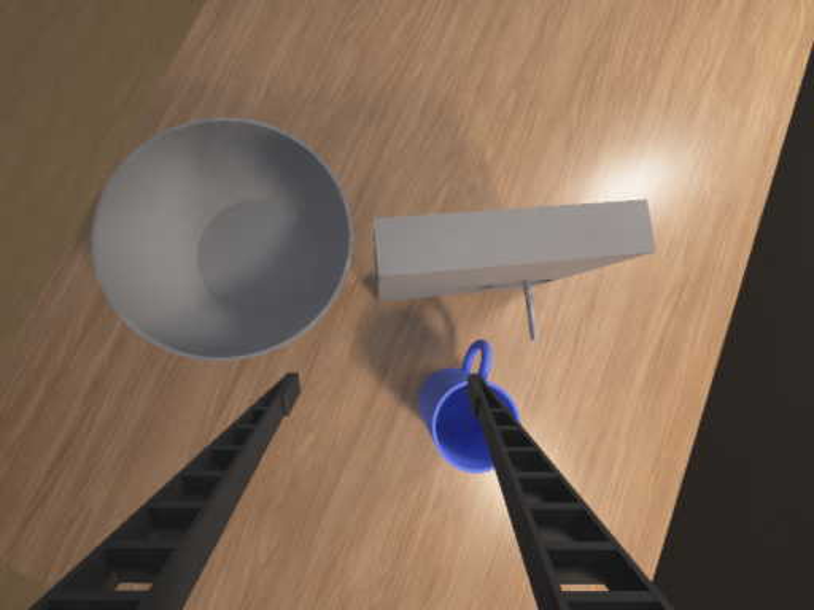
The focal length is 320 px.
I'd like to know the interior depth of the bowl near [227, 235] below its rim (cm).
About 8 cm
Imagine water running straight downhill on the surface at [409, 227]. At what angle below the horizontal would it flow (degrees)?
About 0°
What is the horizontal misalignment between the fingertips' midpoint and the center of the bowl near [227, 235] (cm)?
About 17 cm
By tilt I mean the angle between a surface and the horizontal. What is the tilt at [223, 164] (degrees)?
About 58°
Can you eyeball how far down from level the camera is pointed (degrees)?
About 83°
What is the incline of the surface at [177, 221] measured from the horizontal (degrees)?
About 49°
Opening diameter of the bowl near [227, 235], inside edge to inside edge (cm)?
About 21 cm
